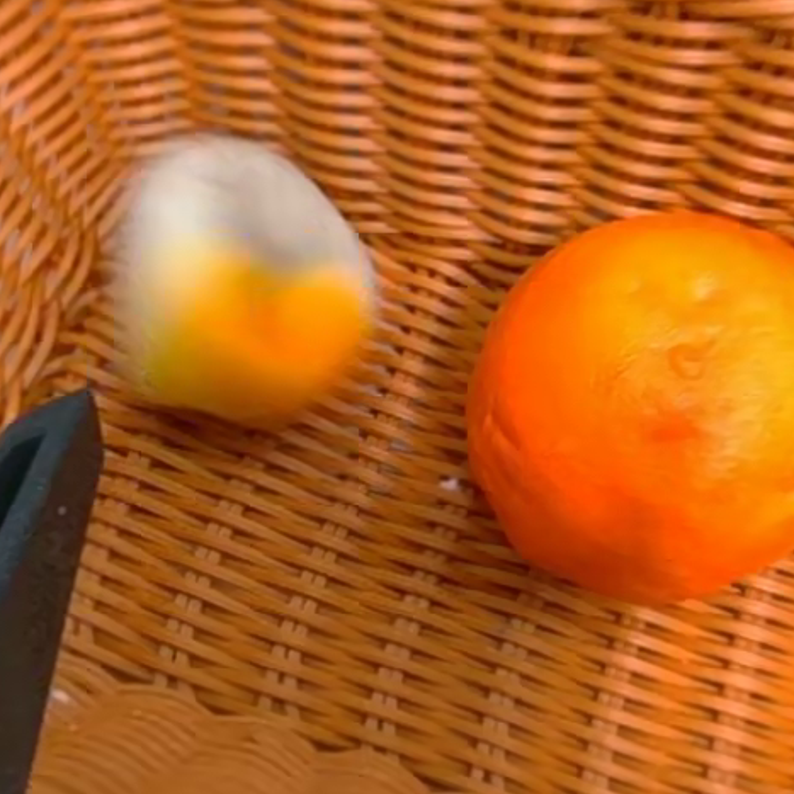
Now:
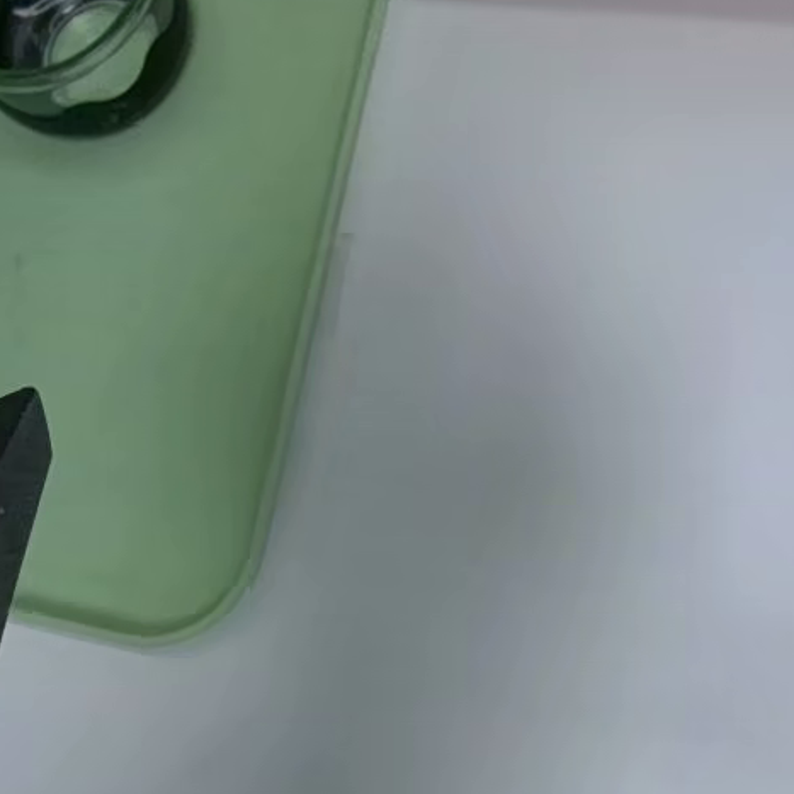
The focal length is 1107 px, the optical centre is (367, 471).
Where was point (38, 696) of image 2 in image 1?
out of view
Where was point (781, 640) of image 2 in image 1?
out of view
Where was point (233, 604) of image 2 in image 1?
out of view
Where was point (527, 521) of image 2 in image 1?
out of view
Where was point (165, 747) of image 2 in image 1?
out of view
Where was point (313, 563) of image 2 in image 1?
out of view
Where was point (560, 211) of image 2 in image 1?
out of view
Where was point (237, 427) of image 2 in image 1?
out of view
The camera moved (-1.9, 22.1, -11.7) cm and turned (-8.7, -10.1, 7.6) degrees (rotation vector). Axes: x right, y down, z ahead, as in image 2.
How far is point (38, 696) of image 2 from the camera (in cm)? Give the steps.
In image 1: out of view, so can't triangulate
Depth ≈ 34.3 cm
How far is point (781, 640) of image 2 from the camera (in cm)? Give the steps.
In image 1: out of view, so can't triangulate
Depth ≈ 30.6 cm
